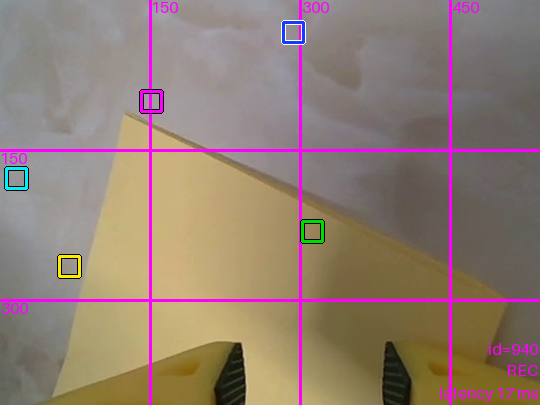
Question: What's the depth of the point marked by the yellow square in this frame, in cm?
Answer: approximately 15.1 centimetres

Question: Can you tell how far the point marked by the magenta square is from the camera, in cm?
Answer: approximately 12.7 centimetres

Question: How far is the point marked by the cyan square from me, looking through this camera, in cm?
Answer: approximately 16.3 centimetres

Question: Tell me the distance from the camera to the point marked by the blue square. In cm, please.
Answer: approximately 10.2 centimetres

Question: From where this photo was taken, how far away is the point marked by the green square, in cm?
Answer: approximately 10.4 centimetres

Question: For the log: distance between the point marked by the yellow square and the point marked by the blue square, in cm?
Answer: approximately 9.3 centimetres

